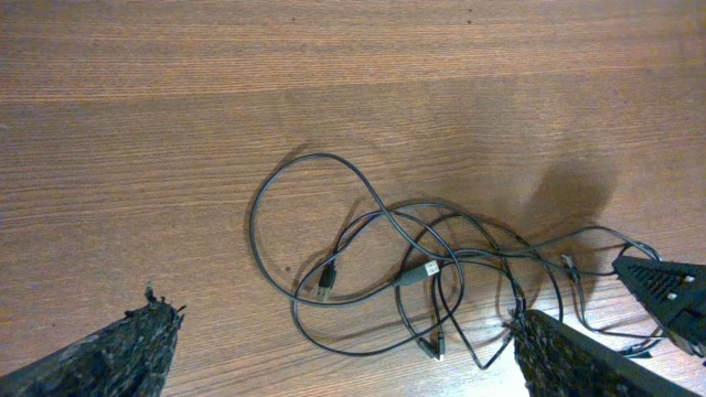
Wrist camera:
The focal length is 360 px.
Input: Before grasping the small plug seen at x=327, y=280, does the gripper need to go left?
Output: yes
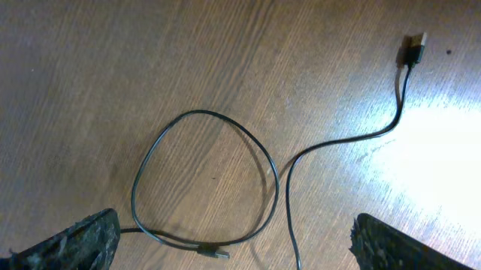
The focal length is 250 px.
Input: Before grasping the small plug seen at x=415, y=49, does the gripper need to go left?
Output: no
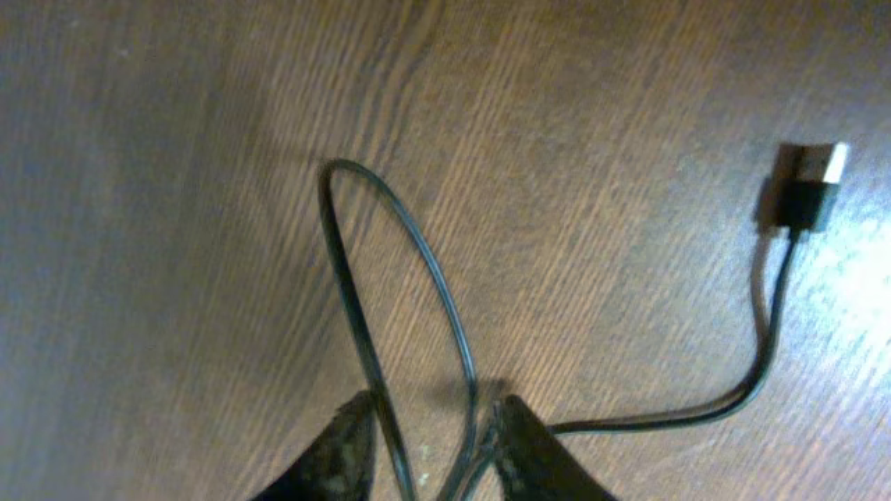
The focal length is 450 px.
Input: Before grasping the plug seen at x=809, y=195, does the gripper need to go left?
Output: no
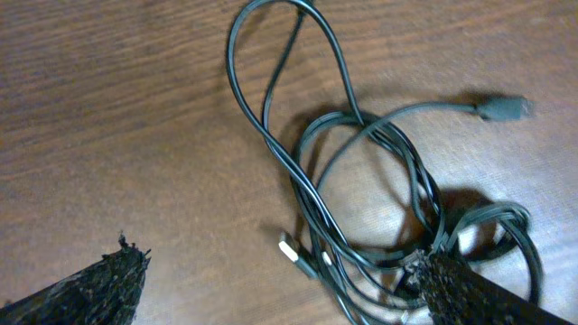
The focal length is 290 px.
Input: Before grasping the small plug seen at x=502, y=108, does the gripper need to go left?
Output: no
